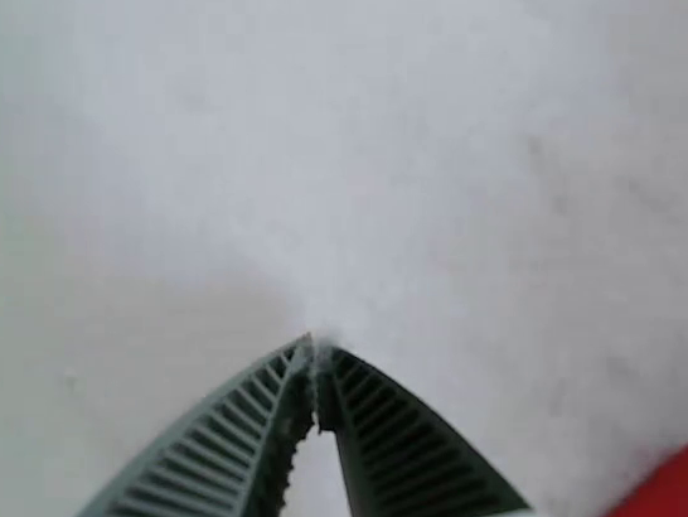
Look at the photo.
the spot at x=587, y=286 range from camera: 13.9cm
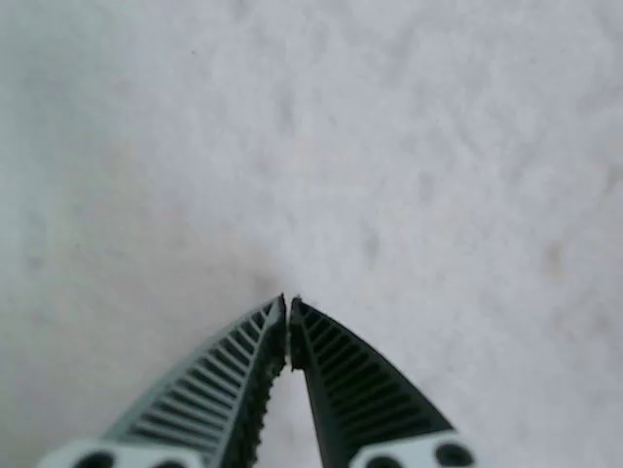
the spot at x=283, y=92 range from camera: 13.4cm
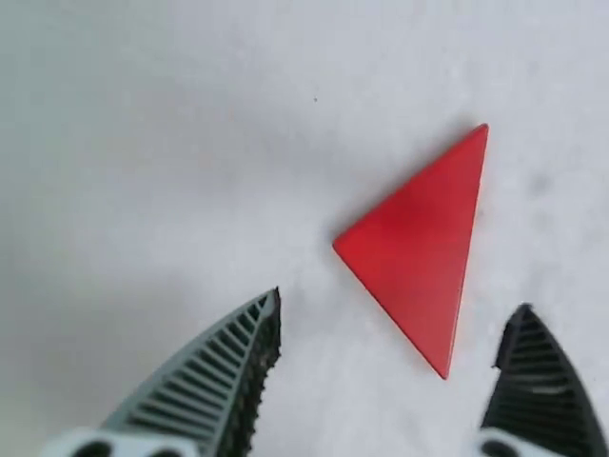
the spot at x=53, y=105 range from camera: 16.2cm
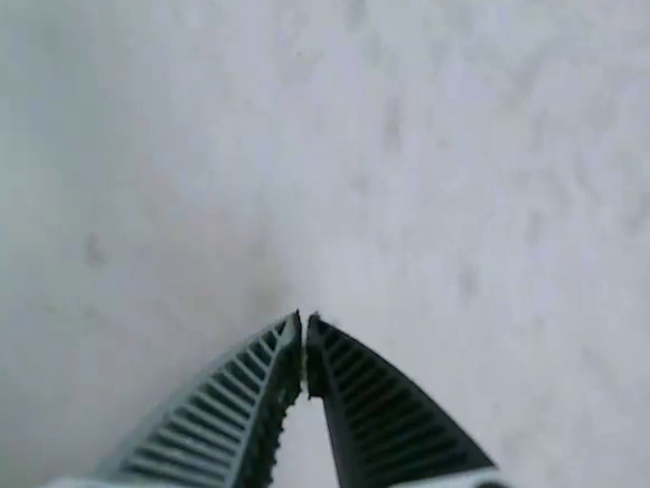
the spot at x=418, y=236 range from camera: 14.0cm
